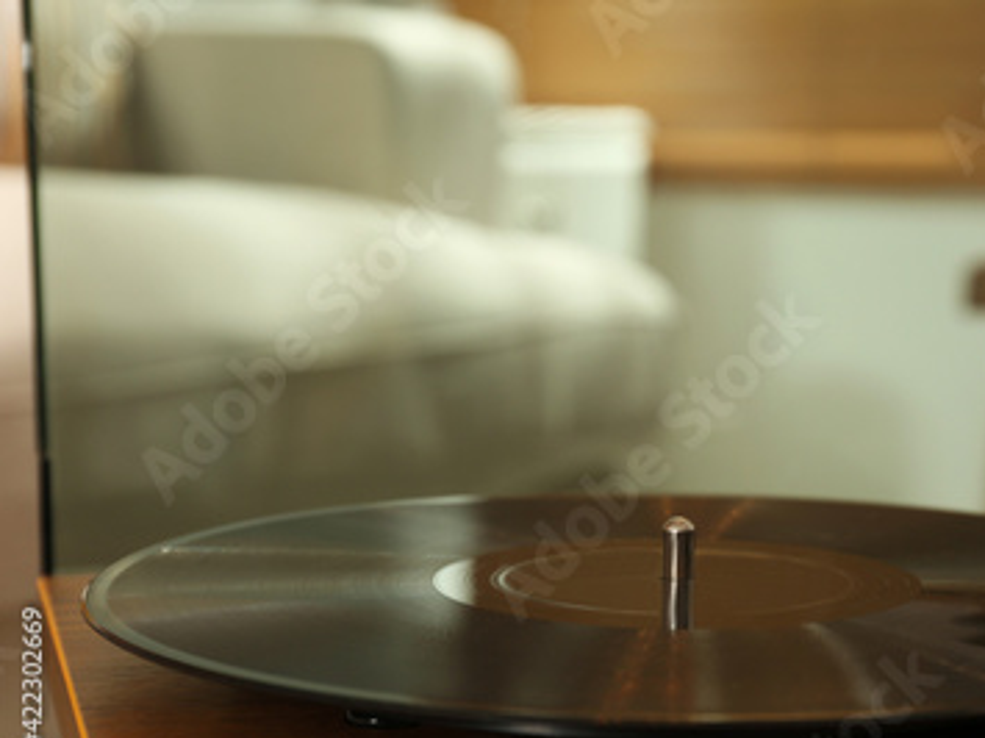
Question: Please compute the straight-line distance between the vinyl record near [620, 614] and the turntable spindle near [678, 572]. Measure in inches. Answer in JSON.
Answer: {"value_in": 1.0}

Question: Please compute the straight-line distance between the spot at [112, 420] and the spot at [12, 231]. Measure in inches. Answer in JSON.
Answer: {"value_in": 3.2}

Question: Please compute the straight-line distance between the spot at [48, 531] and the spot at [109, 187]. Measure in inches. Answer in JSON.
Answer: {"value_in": 5.1}

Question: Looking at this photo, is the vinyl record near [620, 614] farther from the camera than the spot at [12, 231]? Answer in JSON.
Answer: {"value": false}

